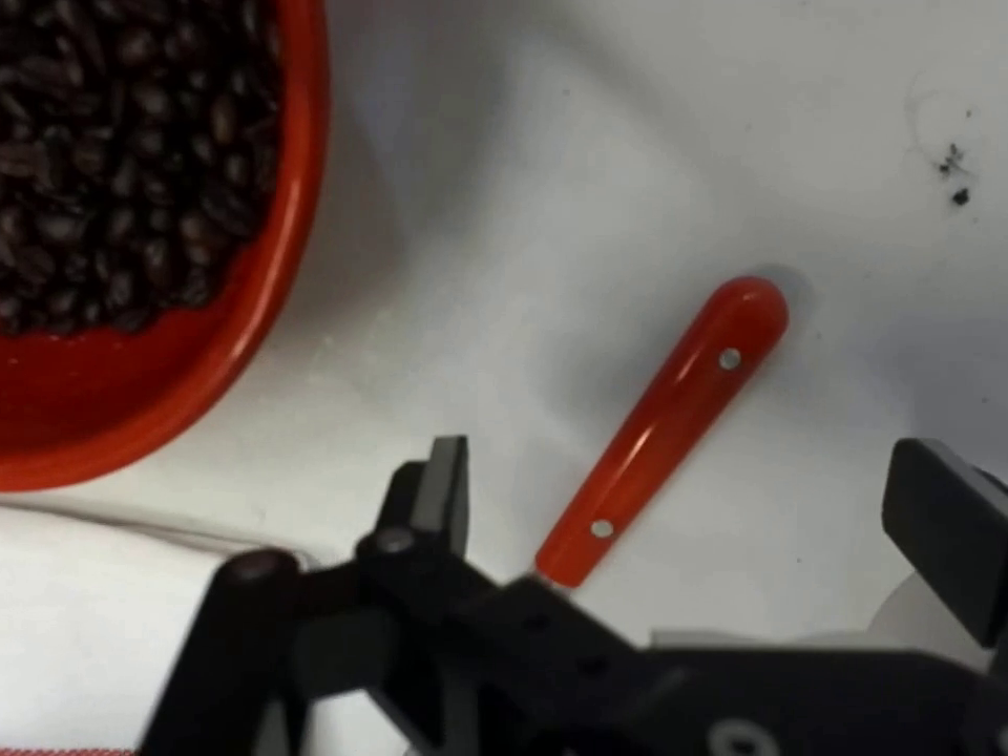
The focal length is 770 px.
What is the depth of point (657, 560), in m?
0.20
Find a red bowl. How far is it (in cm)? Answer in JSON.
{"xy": [275, 282], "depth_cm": 13.7}
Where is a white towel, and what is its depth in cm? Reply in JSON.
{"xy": [36, 621], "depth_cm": 22.9}
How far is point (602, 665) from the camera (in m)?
0.09
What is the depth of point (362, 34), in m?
0.17
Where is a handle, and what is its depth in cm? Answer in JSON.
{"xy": [664, 431], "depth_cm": 18.1}
